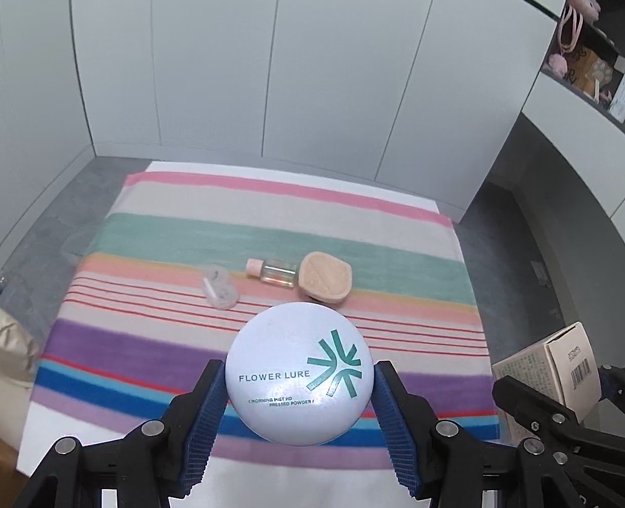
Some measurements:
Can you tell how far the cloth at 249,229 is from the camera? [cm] ~44.2 cm
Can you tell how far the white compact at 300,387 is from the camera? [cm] ~10.2 cm
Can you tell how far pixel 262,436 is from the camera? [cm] ~9.9 cm
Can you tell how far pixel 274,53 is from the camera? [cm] ~92.2 cm
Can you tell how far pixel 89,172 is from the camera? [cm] ~119.3 cm
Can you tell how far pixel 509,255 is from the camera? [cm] ~128.0 cm
